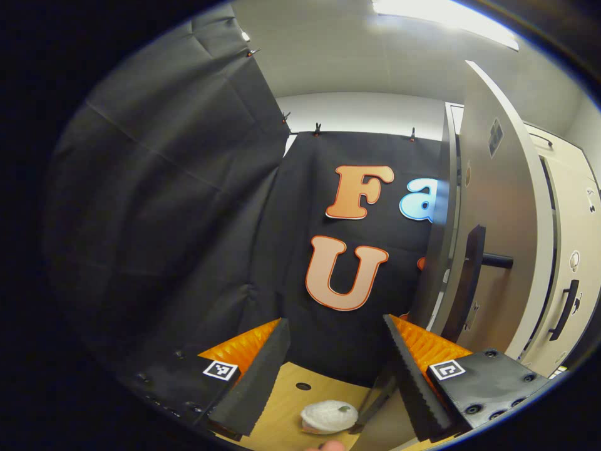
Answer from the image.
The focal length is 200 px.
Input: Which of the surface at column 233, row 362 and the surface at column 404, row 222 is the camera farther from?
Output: The surface at column 404, row 222
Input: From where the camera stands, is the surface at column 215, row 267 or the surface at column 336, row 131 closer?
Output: The surface at column 215, row 267
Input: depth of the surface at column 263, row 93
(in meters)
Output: Roughly 0.714 meters
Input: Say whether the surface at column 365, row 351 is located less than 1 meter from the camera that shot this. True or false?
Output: True
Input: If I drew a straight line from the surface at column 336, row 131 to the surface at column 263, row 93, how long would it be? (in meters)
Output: Roughly 0.555 meters
